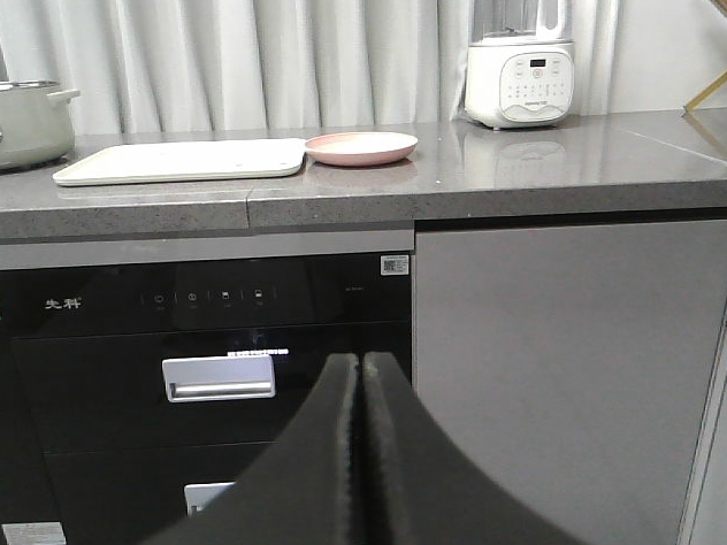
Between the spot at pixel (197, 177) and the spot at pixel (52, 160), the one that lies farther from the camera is the spot at pixel (52, 160).
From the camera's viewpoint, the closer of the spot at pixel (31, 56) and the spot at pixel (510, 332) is the spot at pixel (510, 332).
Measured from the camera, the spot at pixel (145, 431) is 913mm away.
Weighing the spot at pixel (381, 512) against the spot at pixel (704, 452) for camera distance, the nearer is the spot at pixel (381, 512).
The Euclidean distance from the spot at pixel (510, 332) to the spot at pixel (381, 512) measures 813mm.
